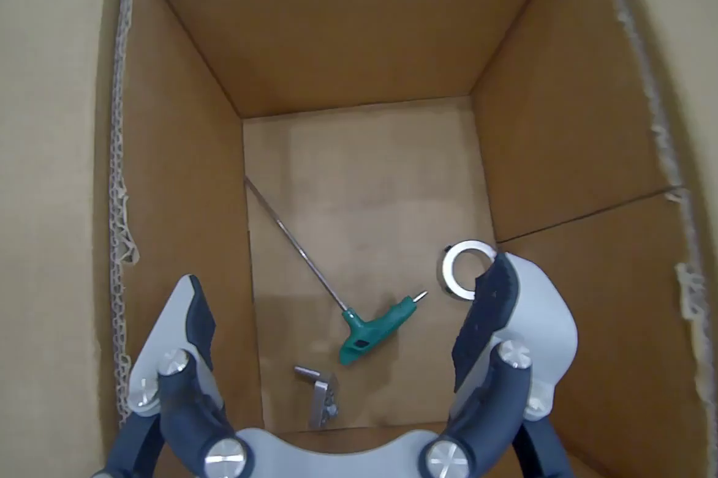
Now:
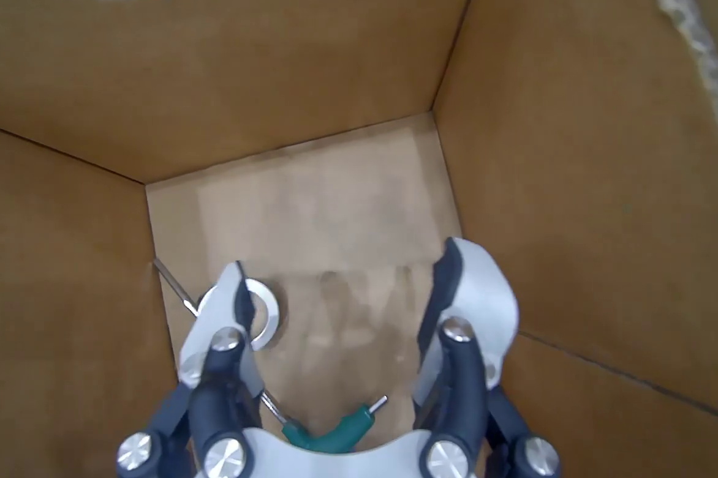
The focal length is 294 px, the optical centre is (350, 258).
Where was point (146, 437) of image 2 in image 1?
on the gripper
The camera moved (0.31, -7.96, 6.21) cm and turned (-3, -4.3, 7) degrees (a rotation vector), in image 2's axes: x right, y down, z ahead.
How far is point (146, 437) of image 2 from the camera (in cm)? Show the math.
Same point in image 1: it moves with the camera, so can't triangulate
Estimated depth ≈ 7.1 cm
